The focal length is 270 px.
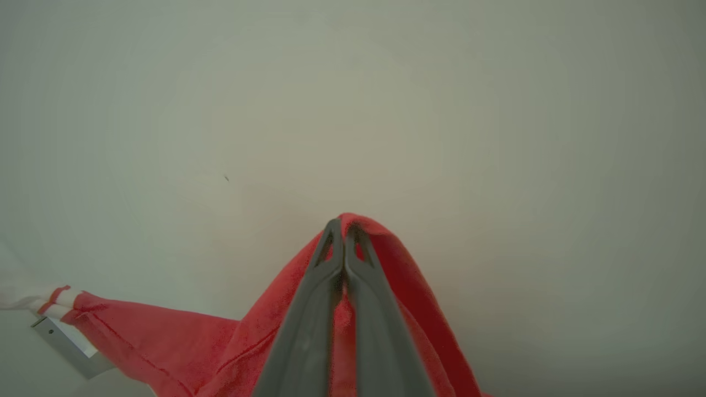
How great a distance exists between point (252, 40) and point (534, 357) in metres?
0.441

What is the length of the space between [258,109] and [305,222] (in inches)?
5.28

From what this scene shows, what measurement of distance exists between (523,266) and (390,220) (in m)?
0.131

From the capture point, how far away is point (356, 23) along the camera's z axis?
21.4cm

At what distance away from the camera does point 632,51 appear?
16.3 cm

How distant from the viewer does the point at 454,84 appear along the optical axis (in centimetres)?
20.8

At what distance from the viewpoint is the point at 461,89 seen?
207mm

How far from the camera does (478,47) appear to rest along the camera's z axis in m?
0.192

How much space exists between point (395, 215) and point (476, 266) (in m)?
0.094

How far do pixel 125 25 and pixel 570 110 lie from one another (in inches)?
20.15

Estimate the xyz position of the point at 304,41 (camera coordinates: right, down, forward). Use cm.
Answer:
(-4.1, -13.5, 23.3)

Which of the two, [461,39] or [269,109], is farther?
[269,109]

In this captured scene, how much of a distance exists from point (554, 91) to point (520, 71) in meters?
0.028

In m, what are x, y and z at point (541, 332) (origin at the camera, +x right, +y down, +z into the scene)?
(0.197, 0.141, 0.275)

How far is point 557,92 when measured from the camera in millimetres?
187

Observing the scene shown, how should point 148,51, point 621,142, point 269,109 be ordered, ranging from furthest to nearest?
point 148,51 > point 269,109 > point 621,142

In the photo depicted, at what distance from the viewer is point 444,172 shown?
0.238 m

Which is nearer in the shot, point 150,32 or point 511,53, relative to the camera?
point 511,53

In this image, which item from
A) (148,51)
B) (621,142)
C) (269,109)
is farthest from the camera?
(148,51)

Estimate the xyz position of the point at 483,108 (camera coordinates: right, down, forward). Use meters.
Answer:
(0.101, -0.068, 0.208)

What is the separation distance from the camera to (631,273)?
0.219 meters

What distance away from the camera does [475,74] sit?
7.88 inches

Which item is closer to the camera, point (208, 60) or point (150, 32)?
point (208, 60)
